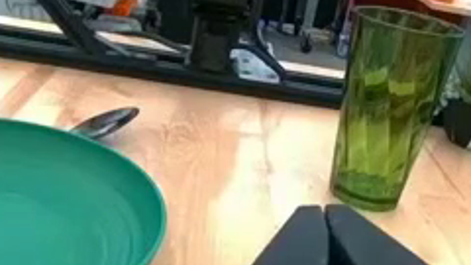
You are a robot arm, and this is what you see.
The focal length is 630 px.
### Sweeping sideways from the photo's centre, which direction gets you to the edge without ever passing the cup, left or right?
Left

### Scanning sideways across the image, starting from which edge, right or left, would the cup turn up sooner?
Right

